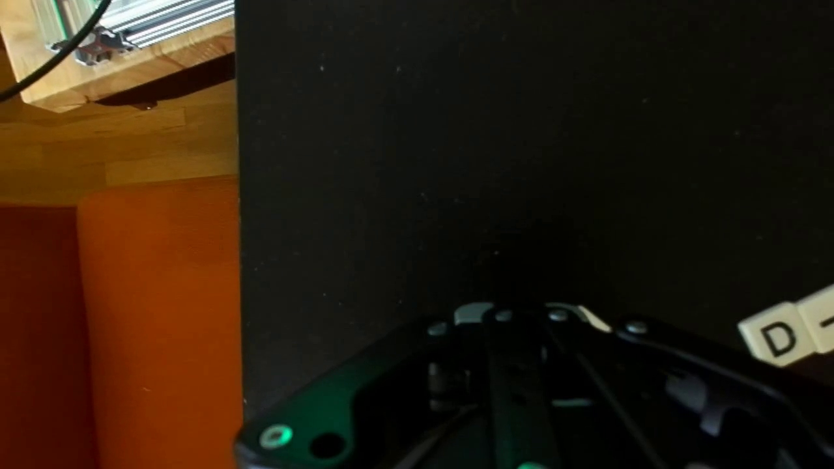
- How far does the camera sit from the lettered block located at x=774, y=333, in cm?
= 16.8
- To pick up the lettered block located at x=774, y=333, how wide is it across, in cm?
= 2.0
